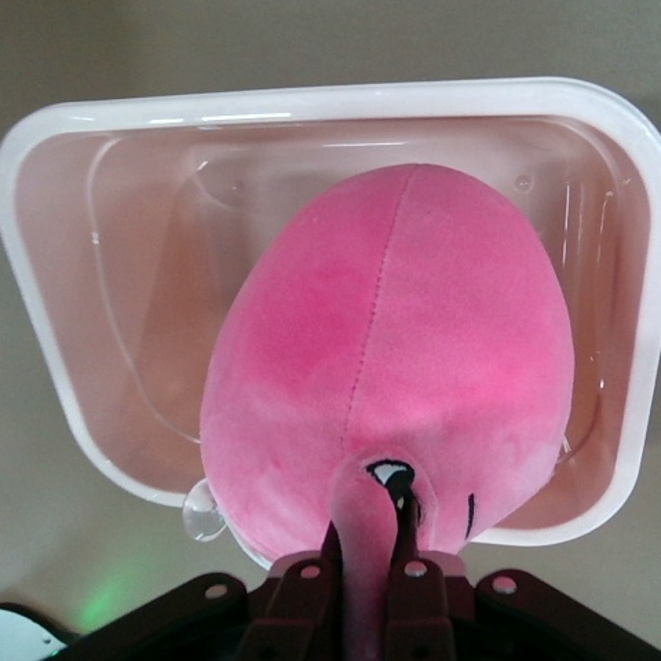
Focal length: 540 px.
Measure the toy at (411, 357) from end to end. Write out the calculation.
Actual size ≈ 14.9 cm
Opposite edges: (238, 537), (533, 232)
Apparent size = √((533 − 238)² + (537 − 232)²) = 424 px
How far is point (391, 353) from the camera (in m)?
0.162
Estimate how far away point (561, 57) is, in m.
0.318
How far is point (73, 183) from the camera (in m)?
0.288
